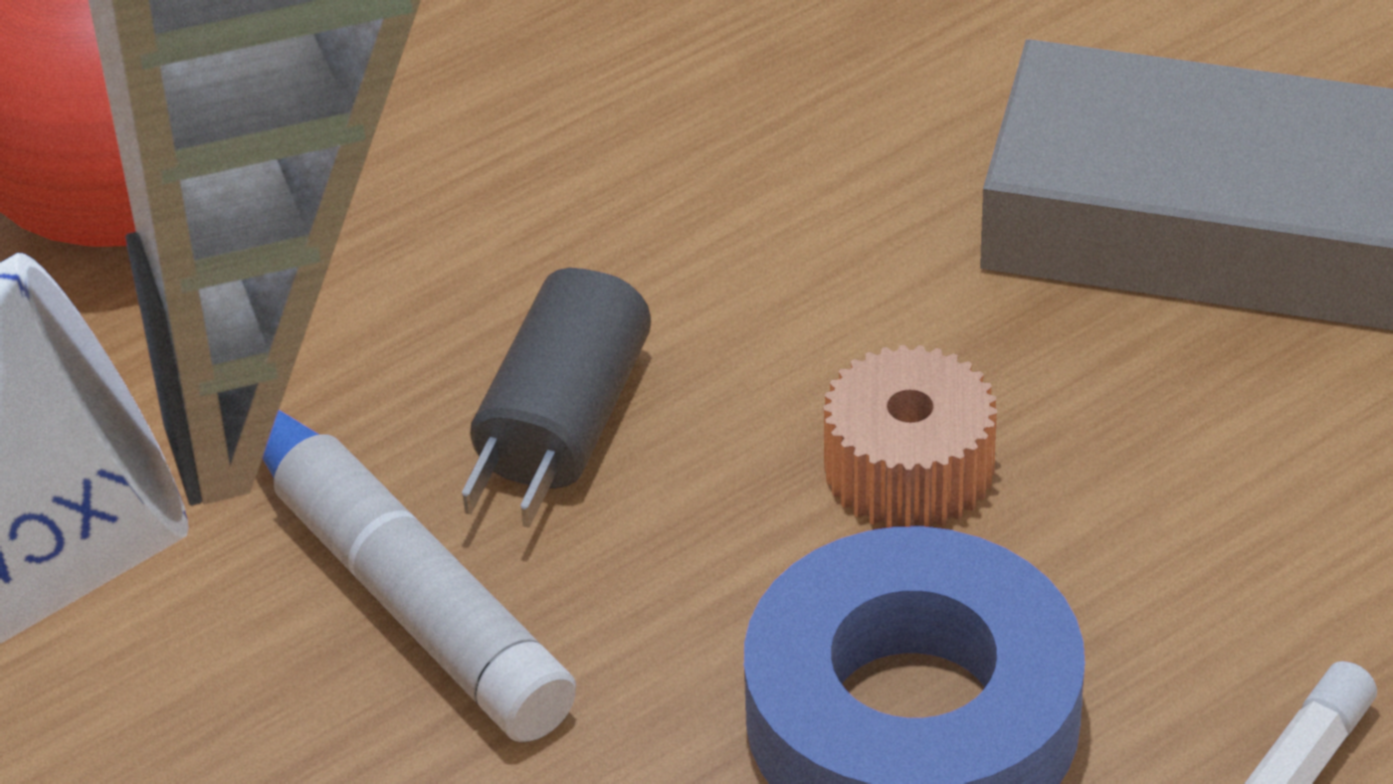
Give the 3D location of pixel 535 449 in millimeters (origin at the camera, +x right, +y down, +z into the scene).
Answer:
(-33, 12, 728)

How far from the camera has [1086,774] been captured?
68.1cm

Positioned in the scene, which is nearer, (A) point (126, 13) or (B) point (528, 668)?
(A) point (126, 13)

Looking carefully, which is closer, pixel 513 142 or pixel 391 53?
pixel 391 53

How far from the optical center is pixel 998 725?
666 mm

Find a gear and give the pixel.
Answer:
[909,437]

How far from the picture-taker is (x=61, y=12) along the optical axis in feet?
2.449

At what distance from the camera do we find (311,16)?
0.323m

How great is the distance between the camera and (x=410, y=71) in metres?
0.833

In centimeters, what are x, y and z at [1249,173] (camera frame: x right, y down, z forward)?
(11.9, -4.7, 76.0)

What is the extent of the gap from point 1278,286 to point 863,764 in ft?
0.542

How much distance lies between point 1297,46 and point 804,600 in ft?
0.725

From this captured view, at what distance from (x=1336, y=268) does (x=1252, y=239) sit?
0.062 ft

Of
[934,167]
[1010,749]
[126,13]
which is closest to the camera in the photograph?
[126,13]

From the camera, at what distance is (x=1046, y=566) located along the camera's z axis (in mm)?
719

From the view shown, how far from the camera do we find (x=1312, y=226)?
0.748 meters

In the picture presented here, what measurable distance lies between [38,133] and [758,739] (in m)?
0.206

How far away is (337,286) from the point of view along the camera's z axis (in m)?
0.783
